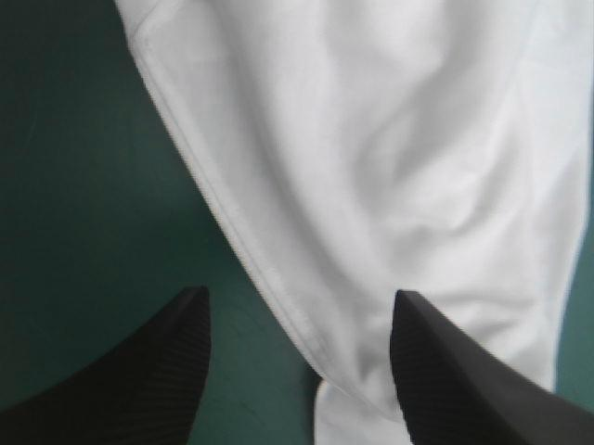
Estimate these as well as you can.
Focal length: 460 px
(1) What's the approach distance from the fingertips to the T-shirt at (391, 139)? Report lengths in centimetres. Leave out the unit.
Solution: 7.7
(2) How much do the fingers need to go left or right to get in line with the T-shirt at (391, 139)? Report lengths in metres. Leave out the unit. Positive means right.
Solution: +0.036
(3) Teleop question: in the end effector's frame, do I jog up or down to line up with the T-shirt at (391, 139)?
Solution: up
